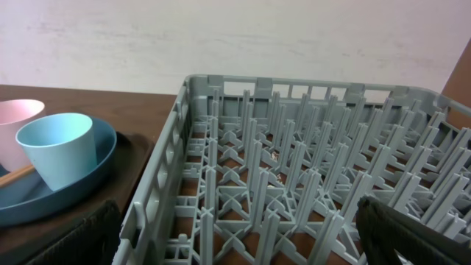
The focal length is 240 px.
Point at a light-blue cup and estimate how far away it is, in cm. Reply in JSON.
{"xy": [57, 154], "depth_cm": 26.3}
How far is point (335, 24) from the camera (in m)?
0.53
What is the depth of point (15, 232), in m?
0.26
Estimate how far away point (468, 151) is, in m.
0.25
